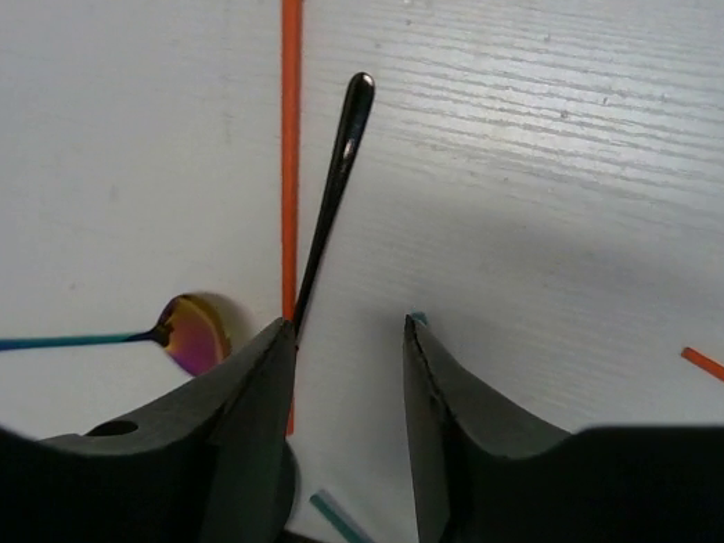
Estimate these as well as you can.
Q: the depth at the red chopstick at (291, 140)? A rough figure will do.
A: About 218 mm
Q: Length of the straight line joining the spot at pixel (709, 356) and the red chopstick at (291, 140)? A rough figure will do.
A: About 177 mm
Q: Where along the depth axis is the spot at pixel (342, 538), counting from the camera? A rough figure will do.
A: About 243 mm
Q: depth from camera for the spot at pixel (280, 183)
A rough figure will do.
A: About 224 mm
Q: Judging by depth only, is the spot at pixel (600, 200) nearer to the viewer than the spot at pixel (137, 9)?
A: Yes
Q: Guess how far the spot at pixel (709, 356) is from the lens. A rough figure will do.
A: About 192 mm
Q: Estimate how far from the lens the spot at pixel (154, 230) is. A rough figure will do.
A: About 243 mm
Q: Is the spot at pixel (236, 6) out past 100 mm from the camera?
A: Yes
